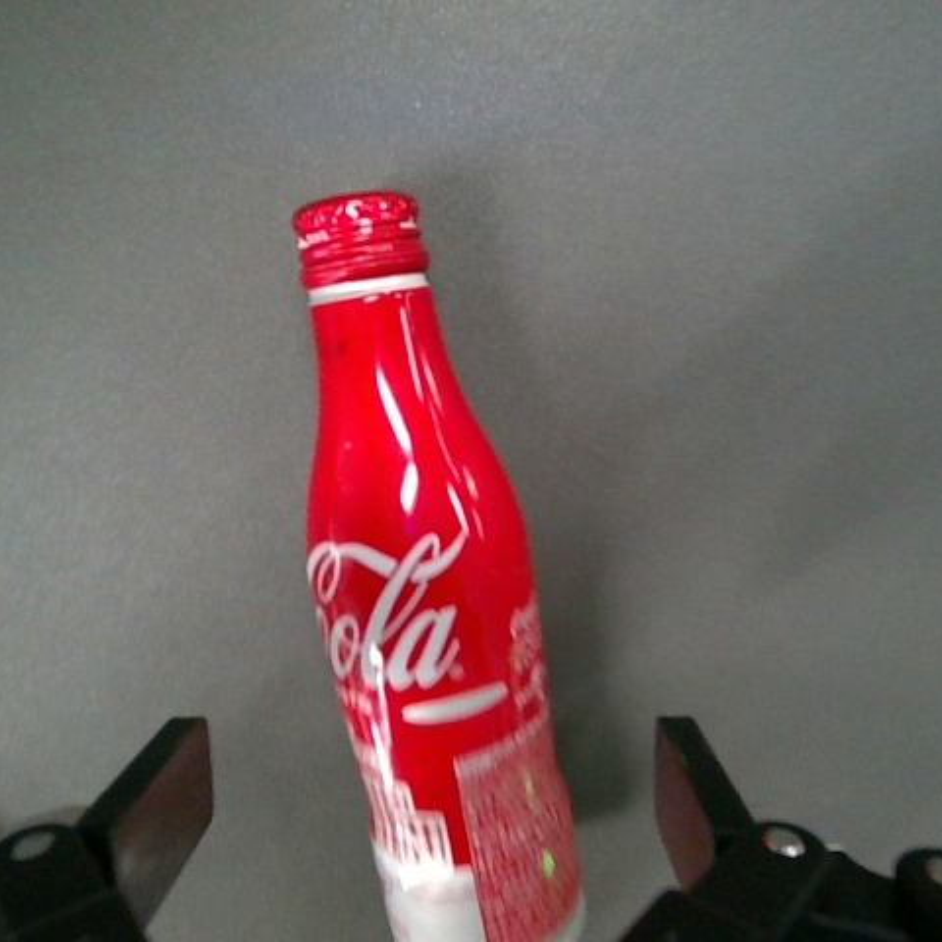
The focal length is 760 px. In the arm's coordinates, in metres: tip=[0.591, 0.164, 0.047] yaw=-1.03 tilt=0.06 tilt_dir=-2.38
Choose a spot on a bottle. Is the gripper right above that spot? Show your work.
Bottle: at (417, 544)
Going straight down, the gripper lands at: (424, 731)
Offset right in the picture: about 0.000 m
Offset up in the picture: about 0.041 m
Picture right, in the arm's axes = (cos(yaw), sin(yaw)) = (cos(-1.03), sin(-1.03)) = (0.515, -0.857)
Picture up, in the arm's axes = (-sin(yaw), cos(yaw)) = (0.857, 0.515)
Move = offset right * picture right + offset up * picture up = 0.000 * (0.515, -0.857) + 0.041 * (0.857, 0.515) = (0.035, 0.021) m
Goal = tip + move = (0.591, 0.164) + (0.035, 0.021) = (0.626, 0.185) m
Distance to move = sqrt(0.035^2 + 0.021^2) = 0.041 m
Lined up (within 0.02 m)? 0.041 >= 0.02, so no
